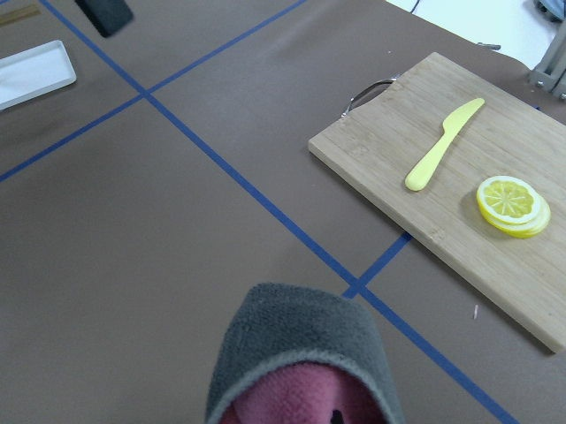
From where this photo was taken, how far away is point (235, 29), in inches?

25.4

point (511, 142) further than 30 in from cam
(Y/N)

N

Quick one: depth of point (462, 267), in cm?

39.7

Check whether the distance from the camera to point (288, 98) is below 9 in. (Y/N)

N

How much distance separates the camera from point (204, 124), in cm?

53.8

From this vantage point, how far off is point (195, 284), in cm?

41.6

